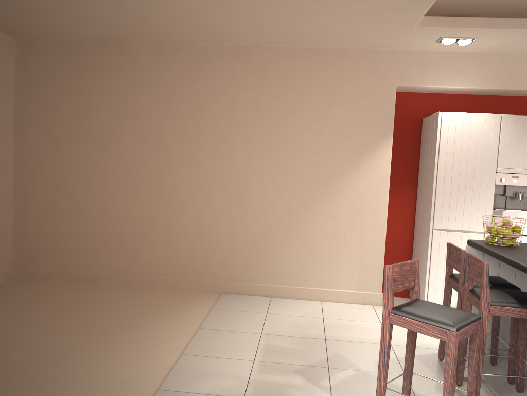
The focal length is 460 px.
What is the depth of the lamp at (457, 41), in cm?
478.4
